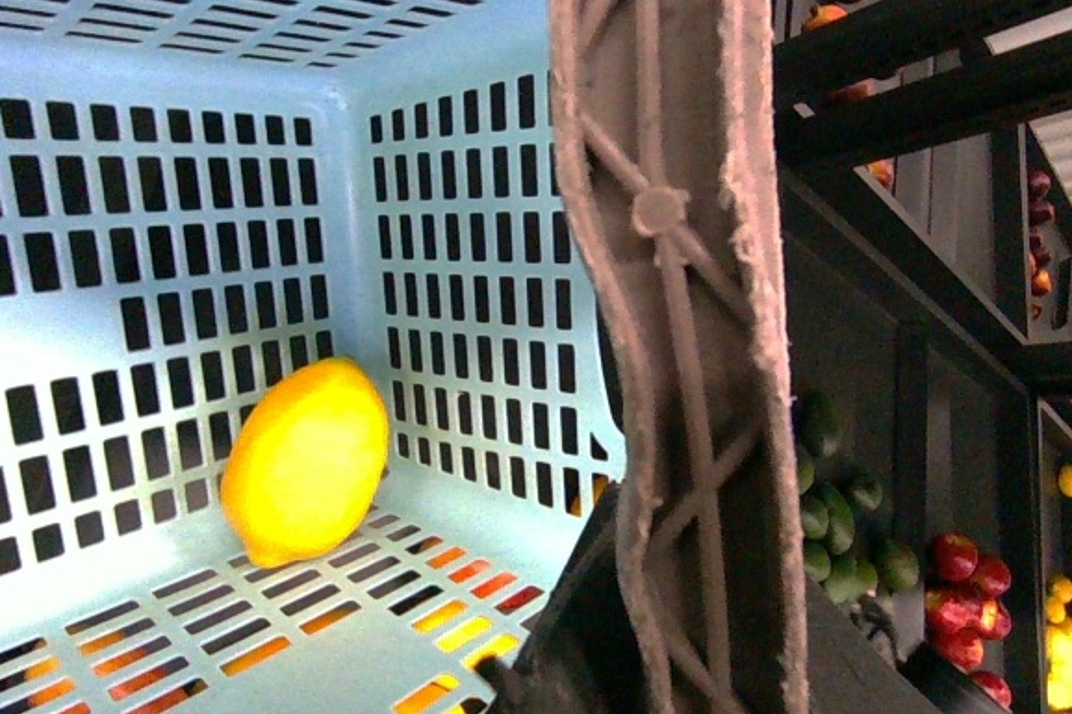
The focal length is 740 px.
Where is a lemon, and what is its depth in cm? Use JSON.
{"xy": [306, 462], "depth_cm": 28.8}
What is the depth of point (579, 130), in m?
0.068
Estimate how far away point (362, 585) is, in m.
0.303
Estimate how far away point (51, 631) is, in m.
0.274
